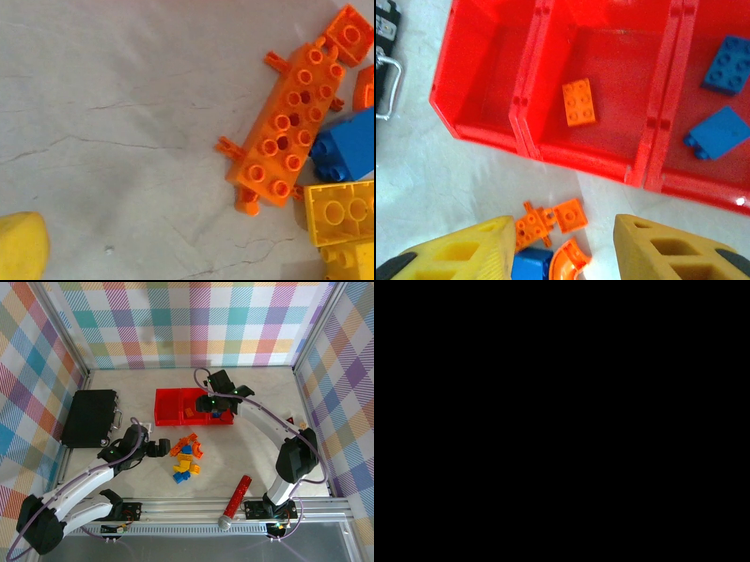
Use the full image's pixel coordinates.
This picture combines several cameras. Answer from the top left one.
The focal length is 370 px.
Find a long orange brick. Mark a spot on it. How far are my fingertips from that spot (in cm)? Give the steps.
Where the fingertips would meet: at (231, 231), depth: about 9.3 cm
Long orange brick: at (289, 132), depth: about 21.1 cm
Forward = object depth - fingertip depth = 21.1 - 9.3 = 11.8 cm
Right of the fingertips: about 3.4 cm
Down from the fingertips: about -1.3 cm
Total distance = sqrt(forward^2 + right^2 + down^2) = sqrt(11.8^2 + 3.4^2 + (-1.3)^2) = 12.3 cm
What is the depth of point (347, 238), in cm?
20.2
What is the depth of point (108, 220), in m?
0.186
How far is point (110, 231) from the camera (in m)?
0.185
